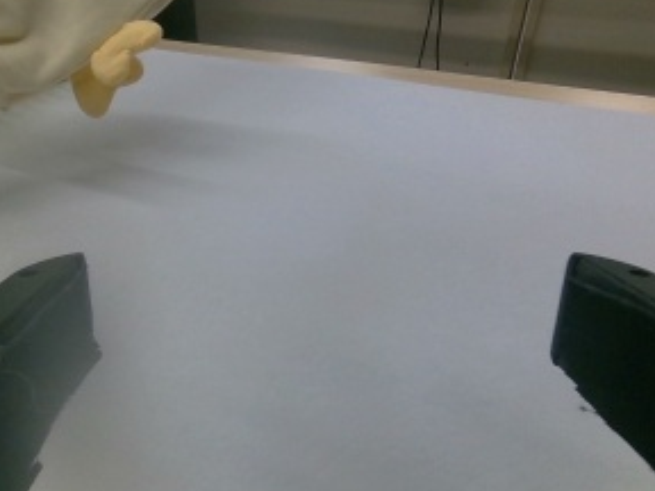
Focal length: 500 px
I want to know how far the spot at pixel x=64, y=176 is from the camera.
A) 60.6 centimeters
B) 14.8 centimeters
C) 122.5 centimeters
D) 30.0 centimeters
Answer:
D
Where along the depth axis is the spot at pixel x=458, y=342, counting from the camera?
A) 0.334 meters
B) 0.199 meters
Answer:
B
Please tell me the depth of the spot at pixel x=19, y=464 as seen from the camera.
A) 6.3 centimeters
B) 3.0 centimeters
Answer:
A
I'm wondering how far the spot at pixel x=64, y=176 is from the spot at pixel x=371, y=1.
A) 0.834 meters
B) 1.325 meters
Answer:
B
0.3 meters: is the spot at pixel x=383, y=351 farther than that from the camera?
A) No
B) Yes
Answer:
A
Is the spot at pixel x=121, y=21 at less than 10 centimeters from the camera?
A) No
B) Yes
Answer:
A
